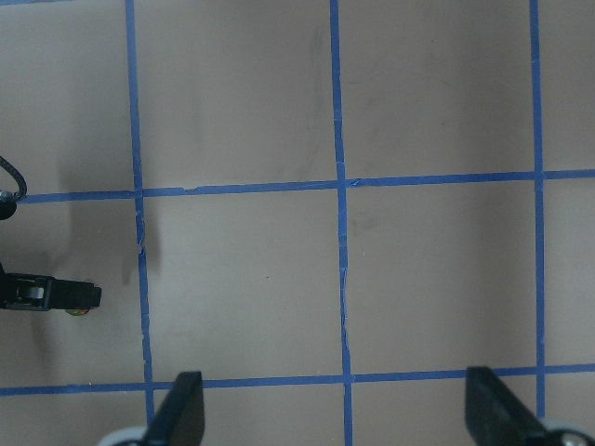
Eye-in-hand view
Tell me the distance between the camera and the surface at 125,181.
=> 51.8 cm
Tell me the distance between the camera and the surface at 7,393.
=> 53.2 cm
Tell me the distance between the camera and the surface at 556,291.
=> 52.4 cm
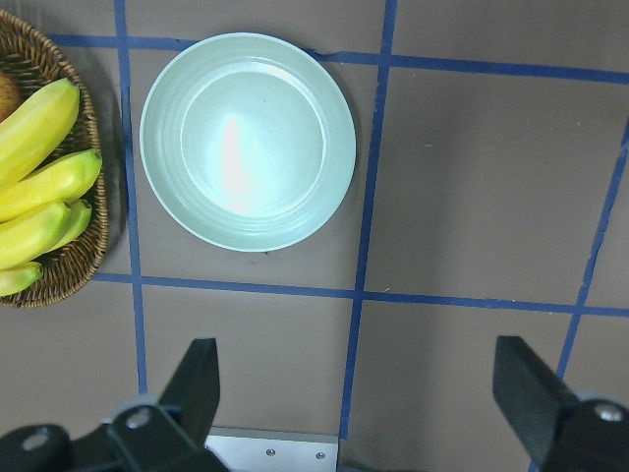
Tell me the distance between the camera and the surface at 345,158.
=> 42.5 cm
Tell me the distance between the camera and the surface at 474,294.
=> 48.9 cm
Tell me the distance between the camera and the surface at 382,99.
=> 42.5 cm
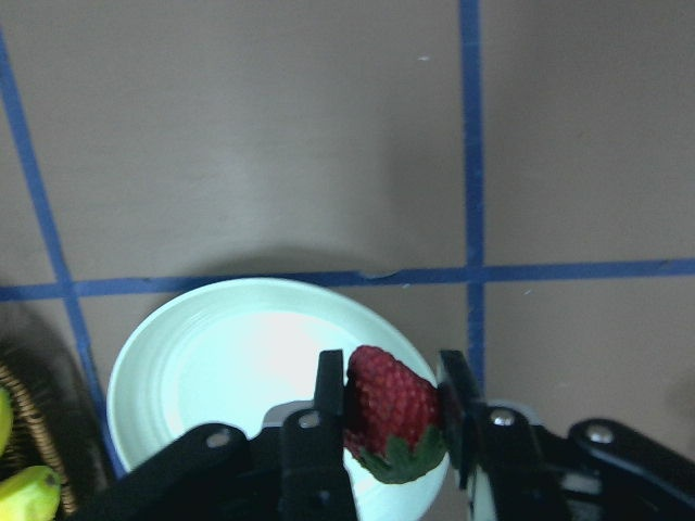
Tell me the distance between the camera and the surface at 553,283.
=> 27.8 cm
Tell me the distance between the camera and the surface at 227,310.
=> 28.2 cm
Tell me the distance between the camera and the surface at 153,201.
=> 27.8 cm
